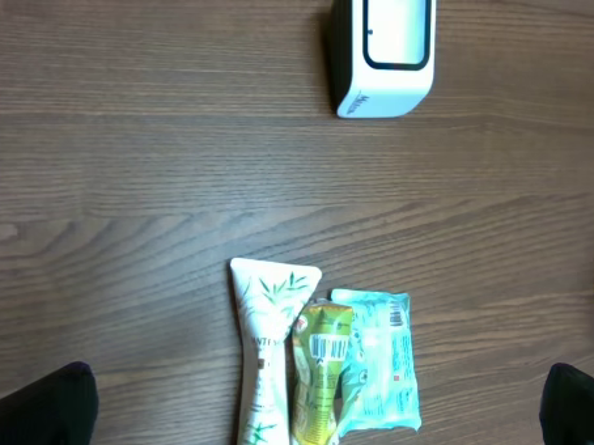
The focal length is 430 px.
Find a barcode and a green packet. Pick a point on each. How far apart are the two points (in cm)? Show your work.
Barcode: at (329, 346), depth: about 34.3 cm
Green packet: at (381, 406), depth: about 36.9 cm
Offset in the image plane: about 7.6 cm
Depth offset = 36.9 - 34.3 = 2.6 cm
Total distance = sqrt(offset in the image plane^2 + depth offset^2) = sqrt(7.6^2 + 2.6^2) = 8.0 cm
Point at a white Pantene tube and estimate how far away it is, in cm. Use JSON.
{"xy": [274, 285], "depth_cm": 36.5}
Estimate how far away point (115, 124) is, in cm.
36.2
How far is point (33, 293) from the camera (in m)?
0.33
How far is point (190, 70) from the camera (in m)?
0.39
